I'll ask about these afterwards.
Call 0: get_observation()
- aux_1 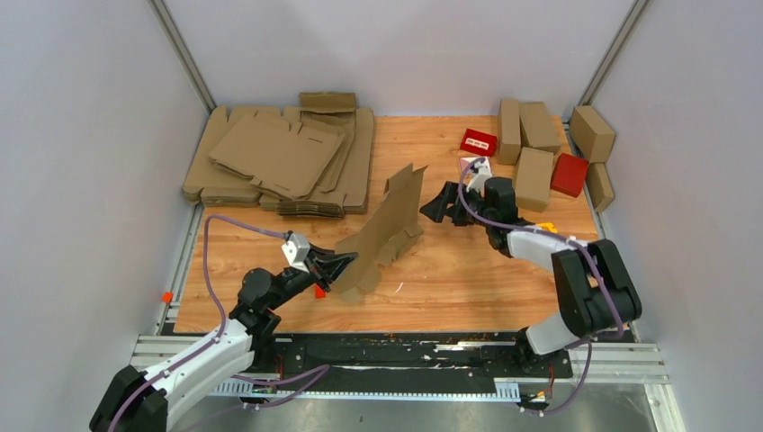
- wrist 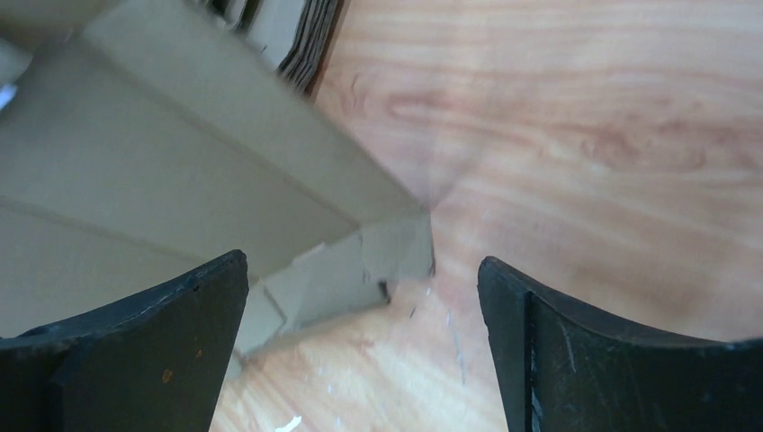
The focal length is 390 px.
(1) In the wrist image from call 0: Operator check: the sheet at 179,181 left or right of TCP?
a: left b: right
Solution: a
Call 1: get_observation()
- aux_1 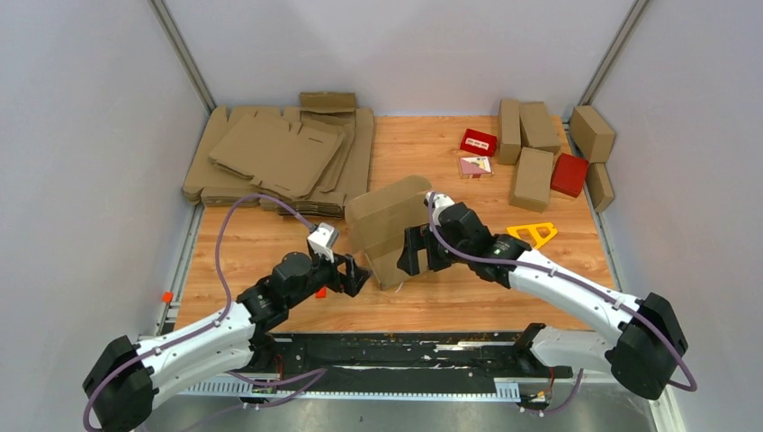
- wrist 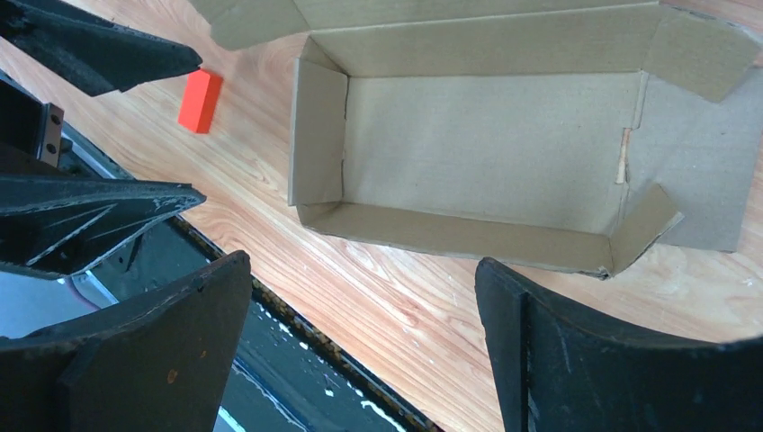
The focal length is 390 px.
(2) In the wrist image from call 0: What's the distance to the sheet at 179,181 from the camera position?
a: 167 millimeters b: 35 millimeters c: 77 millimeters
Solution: a
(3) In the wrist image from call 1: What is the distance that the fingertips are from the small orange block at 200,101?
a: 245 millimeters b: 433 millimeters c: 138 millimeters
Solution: a
